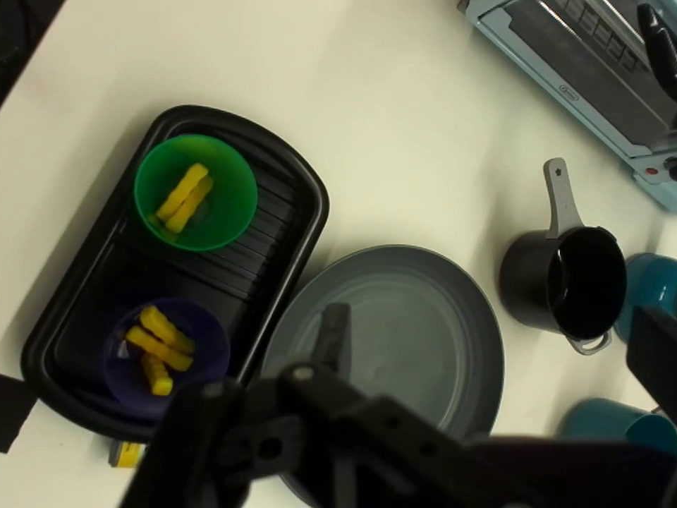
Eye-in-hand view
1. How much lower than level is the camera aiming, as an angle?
68 deg
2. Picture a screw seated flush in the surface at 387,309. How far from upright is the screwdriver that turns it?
1 deg
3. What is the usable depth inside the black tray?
3 centimetres
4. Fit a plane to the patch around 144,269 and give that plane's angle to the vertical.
89 deg
